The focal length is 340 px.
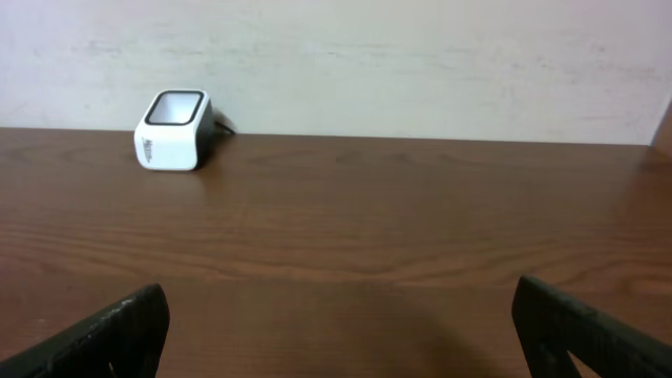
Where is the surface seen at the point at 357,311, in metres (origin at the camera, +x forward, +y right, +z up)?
(0.292, 0.021, -0.106)

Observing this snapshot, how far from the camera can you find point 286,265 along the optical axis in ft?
1.109

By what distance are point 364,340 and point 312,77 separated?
1.390 ft

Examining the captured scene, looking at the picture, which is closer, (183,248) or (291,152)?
(183,248)

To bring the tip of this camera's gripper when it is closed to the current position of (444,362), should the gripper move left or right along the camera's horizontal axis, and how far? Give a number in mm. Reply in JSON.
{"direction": "right", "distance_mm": 84}

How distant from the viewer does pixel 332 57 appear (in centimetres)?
54.1

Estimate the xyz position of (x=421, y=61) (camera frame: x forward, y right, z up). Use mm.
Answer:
(540, 141, 201)

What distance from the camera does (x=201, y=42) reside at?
538 millimetres

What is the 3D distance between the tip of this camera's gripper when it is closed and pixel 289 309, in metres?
0.213

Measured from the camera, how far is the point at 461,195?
451 millimetres

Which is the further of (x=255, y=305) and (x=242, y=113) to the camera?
(x=242, y=113)

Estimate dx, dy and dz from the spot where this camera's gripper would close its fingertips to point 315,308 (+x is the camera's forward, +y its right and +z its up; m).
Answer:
(0.199, -0.015, -0.069)

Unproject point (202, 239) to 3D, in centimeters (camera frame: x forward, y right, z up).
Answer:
(36.7, -14.1, -5.7)

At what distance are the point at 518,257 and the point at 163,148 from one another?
0.462m

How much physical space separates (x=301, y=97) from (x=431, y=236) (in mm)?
329

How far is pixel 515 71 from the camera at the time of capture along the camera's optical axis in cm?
54.3

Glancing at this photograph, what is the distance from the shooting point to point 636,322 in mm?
285

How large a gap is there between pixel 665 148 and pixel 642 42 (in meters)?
0.190

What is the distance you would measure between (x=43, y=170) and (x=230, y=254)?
362mm

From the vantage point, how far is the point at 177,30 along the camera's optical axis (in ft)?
1.740

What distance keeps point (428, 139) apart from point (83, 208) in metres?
0.526

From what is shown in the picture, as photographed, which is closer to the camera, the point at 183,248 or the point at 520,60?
the point at 183,248

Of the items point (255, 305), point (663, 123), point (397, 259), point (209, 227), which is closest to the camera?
point (255, 305)

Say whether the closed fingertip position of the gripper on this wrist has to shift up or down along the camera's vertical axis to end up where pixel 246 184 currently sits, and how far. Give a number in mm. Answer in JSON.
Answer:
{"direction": "up", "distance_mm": 39}

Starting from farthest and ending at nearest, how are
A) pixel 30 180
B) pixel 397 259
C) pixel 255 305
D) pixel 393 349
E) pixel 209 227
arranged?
pixel 30 180 > pixel 209 227 > pixel 397 259 > pixel 255 305 > pixel 393 349

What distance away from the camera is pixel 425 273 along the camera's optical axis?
0.331 m

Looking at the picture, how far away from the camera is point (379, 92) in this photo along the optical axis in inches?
22.35
